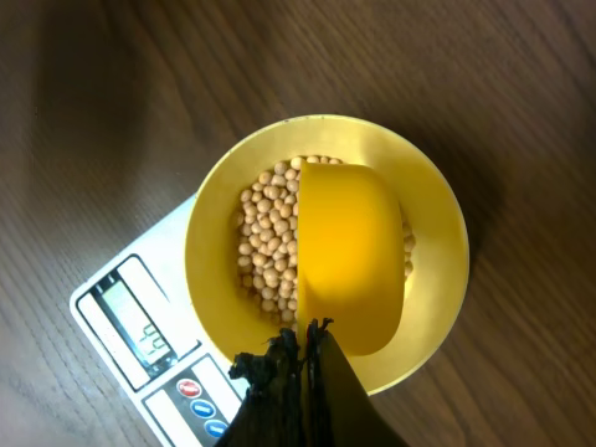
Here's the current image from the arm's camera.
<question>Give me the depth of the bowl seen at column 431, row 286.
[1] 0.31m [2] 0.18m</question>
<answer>[2]</answer>
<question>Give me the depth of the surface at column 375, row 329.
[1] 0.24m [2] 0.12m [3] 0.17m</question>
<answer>[2]</answer>
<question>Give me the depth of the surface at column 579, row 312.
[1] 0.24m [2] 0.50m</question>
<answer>[1]</answer>
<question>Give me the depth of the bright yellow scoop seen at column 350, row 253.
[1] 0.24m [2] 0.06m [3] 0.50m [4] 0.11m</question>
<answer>[4]</answer>
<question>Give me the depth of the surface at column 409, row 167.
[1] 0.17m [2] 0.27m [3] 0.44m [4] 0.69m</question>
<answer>[1]</answer>
